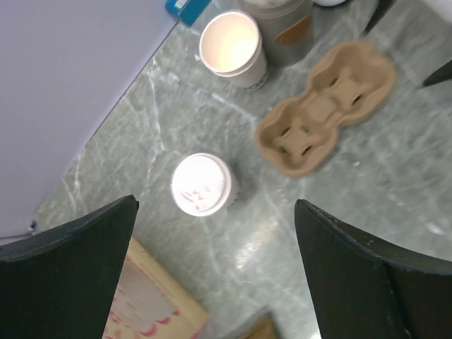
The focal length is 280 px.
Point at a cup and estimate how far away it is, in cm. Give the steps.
Position in the image: (231, 52)
Edges: (201, 58), (261, 45)
Apparent size = √((261 - 201)² + (58 - 45)²) = 61 px
Real size ≈ 8.8 cm
Depth = focal length × real size / apparent size = 280 × 8.8 / 61 = 40.4 cm
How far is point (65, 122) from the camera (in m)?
0.54
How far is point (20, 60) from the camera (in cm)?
41.9
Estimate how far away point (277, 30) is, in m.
0.39
